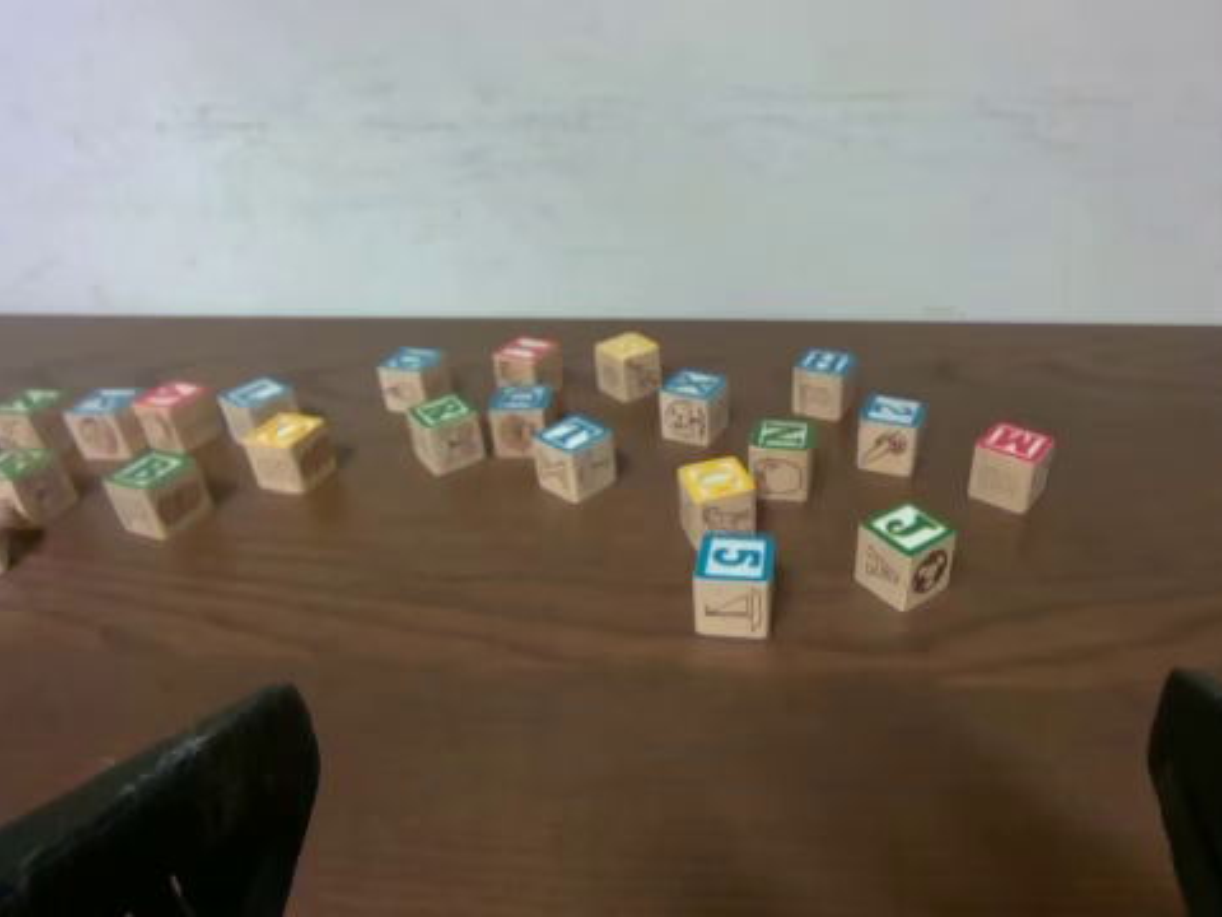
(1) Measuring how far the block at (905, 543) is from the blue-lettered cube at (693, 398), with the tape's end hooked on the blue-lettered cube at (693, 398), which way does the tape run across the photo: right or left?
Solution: right
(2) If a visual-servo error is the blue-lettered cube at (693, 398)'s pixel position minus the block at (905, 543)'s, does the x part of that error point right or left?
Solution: left
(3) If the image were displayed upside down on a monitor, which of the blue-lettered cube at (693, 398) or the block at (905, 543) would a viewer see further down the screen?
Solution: the blue-lettered cube
